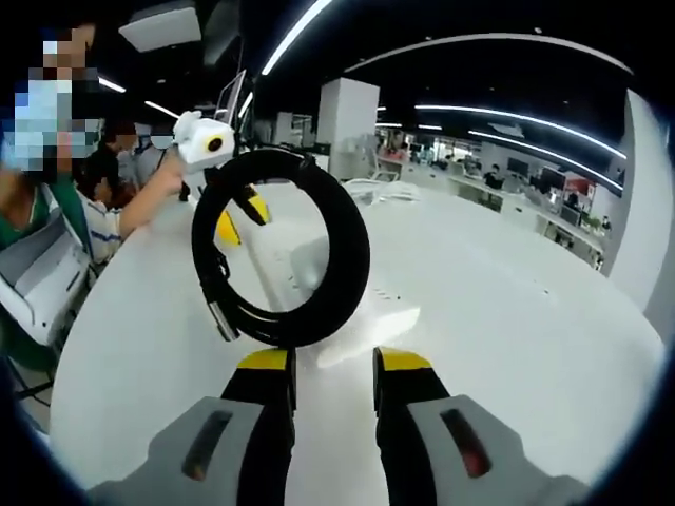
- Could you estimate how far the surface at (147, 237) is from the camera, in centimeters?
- It's 28.9 cm away.
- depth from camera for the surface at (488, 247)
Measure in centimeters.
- I'd estimate 37.6 cm.
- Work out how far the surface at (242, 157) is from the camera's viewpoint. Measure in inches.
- 3.6 in.
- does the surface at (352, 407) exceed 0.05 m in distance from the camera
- yep
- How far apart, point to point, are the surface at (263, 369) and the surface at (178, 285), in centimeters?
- Roughly 18.3 cm in a straight line.
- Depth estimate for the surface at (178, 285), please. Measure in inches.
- The camera is 7.9 in from the surface at (178, 285).
